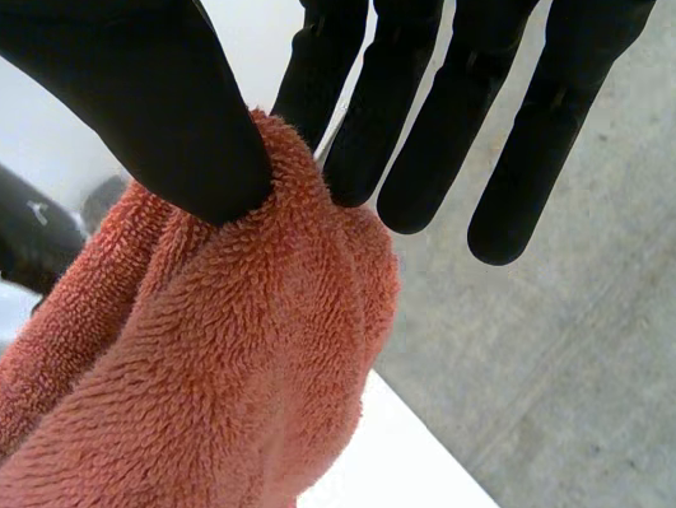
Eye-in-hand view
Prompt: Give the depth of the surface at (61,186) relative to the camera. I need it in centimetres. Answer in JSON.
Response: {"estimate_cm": 70.1}

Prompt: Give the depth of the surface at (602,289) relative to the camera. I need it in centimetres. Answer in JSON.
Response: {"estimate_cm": 65.0}

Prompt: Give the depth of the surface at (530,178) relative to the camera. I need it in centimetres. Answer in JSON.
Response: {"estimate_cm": 11.7}

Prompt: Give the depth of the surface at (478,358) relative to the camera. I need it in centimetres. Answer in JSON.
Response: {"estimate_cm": 74.2}

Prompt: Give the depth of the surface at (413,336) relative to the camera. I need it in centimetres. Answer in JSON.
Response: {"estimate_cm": 81.5}

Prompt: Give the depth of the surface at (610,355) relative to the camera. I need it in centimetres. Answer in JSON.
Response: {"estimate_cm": 63.4}

